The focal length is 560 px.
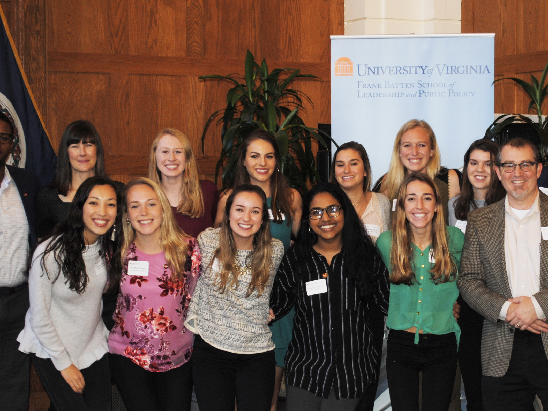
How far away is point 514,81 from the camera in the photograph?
5.03 metres

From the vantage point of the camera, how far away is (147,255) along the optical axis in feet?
8.82

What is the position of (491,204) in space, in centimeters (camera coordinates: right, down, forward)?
(101, 0, 257)

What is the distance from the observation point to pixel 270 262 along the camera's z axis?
2.71m

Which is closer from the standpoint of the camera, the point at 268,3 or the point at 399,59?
the point at 399,59

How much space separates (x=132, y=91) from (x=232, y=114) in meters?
1.19

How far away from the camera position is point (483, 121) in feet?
13.8

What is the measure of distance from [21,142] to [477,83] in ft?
10.9

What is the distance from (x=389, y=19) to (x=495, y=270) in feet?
11.3

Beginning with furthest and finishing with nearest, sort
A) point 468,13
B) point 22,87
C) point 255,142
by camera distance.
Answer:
point 468,13, point 22,87, point 255,142

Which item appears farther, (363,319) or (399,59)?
(399,59)

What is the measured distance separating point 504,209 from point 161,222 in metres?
1.60

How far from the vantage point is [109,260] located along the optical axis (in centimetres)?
275

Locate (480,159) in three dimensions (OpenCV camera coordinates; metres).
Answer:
(1.11, -0.25, 2.99)

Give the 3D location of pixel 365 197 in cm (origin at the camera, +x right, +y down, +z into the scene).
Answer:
(53, -4, 323)

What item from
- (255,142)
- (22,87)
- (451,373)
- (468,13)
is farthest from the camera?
(468,13)

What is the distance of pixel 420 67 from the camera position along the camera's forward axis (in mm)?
4279

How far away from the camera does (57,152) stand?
5037 millimetres

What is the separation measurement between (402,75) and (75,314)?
2949 millimetres

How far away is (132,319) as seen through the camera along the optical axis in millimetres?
2588

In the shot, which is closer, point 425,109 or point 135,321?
point 135,321

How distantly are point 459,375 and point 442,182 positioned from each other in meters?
1.11

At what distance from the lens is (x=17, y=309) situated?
2842 mm
